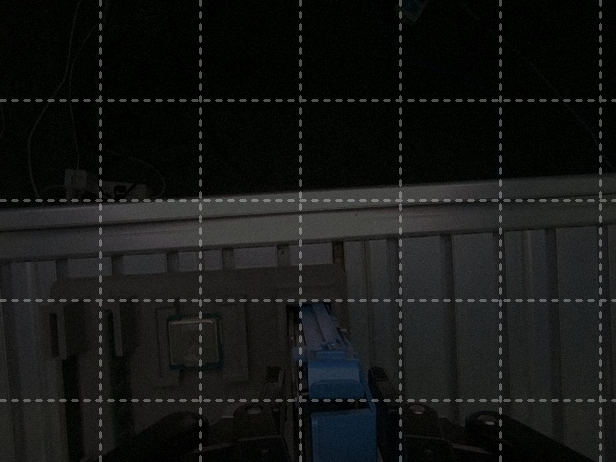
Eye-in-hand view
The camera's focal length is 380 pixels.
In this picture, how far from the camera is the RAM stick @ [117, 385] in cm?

Maybe 25.1 centimetres.

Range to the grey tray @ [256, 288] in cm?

It's about 26.9 centimetres away.

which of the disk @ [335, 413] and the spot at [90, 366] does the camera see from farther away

The spot at [90, 366] is deeper.

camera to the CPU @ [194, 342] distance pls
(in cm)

Close to 25.6 centimetres.

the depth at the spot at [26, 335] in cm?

It's about 27.3 centimetres away.

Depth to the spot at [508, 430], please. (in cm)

Close to 9.9 centimetres.

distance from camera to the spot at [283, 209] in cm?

Estimated at 27.6 centimetres.

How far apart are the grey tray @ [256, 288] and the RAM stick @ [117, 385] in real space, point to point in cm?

Somewhere around 11.1 centimetres.

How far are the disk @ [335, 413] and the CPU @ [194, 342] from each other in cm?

My estimate is 16.3 centimetres.

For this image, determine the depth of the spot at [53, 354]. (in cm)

Approximately 24.5 centimetres.

